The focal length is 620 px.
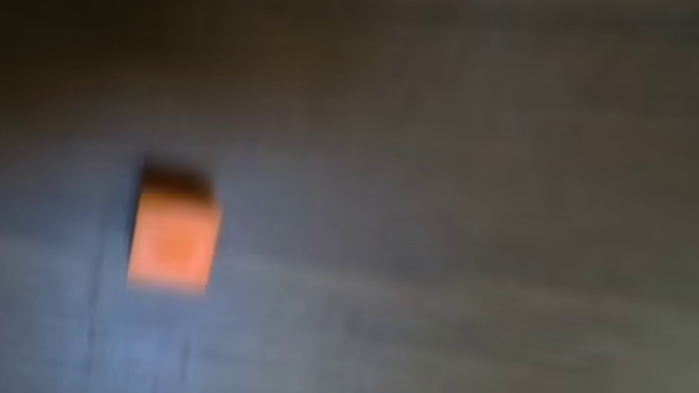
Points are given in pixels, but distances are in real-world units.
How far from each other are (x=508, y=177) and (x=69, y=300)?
0.17 m

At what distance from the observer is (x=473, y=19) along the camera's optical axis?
238mm

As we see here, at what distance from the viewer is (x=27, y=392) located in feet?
0.67

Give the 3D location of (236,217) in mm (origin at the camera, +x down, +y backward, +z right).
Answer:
(8, -219, -41)

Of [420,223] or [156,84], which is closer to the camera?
[156,84]

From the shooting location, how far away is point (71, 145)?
7.71 inches

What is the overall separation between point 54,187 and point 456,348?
0.17m

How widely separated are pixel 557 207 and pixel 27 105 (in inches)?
8.06

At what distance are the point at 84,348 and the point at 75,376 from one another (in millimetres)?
12

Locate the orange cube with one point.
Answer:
(173, 236)

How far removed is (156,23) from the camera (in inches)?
7.80

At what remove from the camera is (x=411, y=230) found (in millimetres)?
244

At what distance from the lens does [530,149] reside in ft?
0.84

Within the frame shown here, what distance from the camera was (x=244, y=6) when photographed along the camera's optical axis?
20.7 centimetres

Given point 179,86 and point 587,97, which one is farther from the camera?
point 587,97

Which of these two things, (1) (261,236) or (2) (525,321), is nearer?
(1) (261,236)

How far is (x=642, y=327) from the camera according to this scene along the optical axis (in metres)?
0.29

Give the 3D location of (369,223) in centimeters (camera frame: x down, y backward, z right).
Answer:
(1.0, -23.7, 0.7)
